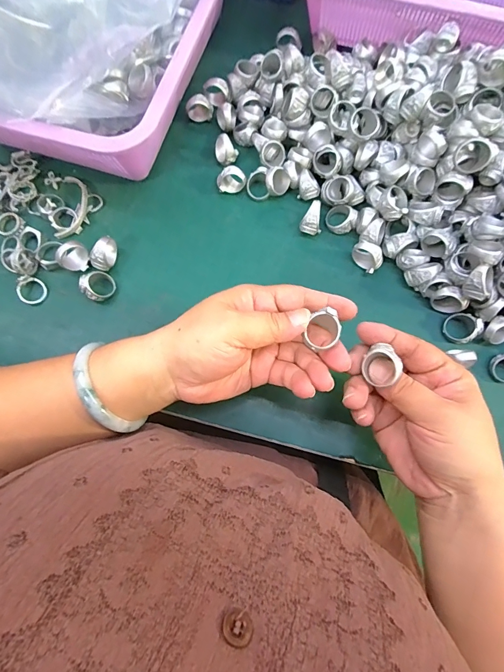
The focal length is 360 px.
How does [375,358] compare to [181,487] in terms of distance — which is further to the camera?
[375,358]

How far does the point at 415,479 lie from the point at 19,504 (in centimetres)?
22.4

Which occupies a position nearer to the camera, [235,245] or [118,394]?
[118,394]

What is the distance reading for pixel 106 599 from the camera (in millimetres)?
135

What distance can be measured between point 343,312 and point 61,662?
0.217m

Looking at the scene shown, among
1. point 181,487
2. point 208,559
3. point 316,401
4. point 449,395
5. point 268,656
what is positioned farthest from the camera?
point 316,401

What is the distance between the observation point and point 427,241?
32.1 centimetres

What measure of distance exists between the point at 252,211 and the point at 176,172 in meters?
0.089

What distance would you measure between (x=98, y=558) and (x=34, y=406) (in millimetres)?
124

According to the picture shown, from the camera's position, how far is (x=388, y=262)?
332mm

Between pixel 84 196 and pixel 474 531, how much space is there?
0.403m

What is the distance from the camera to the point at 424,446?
219mm

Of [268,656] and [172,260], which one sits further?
[172,260]

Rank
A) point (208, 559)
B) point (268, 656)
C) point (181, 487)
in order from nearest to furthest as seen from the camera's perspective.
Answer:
1. point (268, 656)
2. point (208, 559)
3. point (181, 487)

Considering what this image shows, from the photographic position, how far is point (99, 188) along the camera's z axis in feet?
1.151

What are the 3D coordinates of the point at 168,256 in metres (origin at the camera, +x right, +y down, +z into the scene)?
(-0.077, -0.074, 0.332)

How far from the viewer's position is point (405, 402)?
8.92 inches

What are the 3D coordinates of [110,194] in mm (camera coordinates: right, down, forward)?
(-138, -138, 350)

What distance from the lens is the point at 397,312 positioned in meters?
0.324

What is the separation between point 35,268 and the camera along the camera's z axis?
0.324 metres

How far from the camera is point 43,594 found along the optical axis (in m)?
0.131

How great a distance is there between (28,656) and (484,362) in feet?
1.129

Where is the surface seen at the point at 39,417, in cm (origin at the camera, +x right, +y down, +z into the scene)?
(-13.6, 5.2, 23.1)
